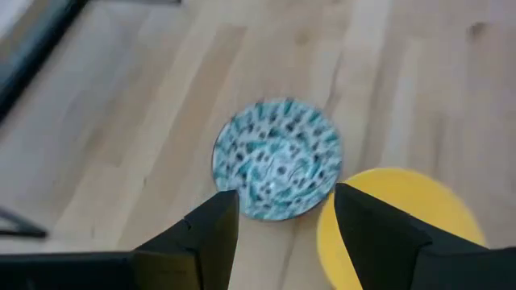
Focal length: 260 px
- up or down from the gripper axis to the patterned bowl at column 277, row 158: down
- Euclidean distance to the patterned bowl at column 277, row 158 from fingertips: 18 centimetres
